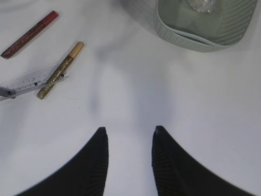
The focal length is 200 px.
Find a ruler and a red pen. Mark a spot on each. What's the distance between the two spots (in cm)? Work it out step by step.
Ruler: pixel (30, 81), depth ~ 38.2 cm
Red pen: pixel (29, 34), depth ~ 38.3 cm
Offset across the image ~ 9.0 cm
Depth offset = 38.3 - 38.2 = 0.1 cm
Distance = sqrt(offset across the image**2 + depth offset**2) = sqrt(9.0**2 + 0.1**2) = 9.0 cm
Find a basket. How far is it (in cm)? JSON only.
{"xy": [195, 36], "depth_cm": 30.6}
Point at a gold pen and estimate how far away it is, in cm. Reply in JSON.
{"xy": [60, 69], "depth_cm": 37.7}
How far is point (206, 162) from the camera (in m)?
0.386
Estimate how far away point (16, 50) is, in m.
0.385
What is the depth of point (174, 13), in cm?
40.4
